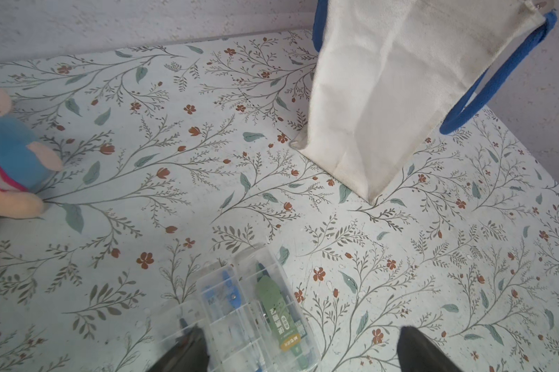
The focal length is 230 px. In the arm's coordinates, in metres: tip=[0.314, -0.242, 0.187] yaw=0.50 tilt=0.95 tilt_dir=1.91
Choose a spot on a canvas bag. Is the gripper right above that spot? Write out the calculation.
Canvas bag: pixel (406, 54)
Where the gripper would land: (276, 335)
Error right in the image ≈ 0.089 m
Error up in the image ≈ 0.209 m
Image right, in the arm's axes = (cos(yaw), sin(yaw)) = (cos(0.50), sin(0.50)) = (0.878, 0.479)
Image up, in the arm's axes = (-sin(yaw), cos(yaw)) = (-0.479, 0.878)
Move = error right × image right + error up × image up = 0.089 × (0.878, 0.479) + 0.209 × (-0.479, 0.878) = (-0.022, 0.226) m
New position = tip + move = (0.314, -0.242) + (-0.022, 0.226) = (0.292, -0.016) m
Distance to move = √((-0.022)² + 0.226²) = 0.227 m
Lined up (within 0.02 m)? 0.227 ≥ 0.02, so no
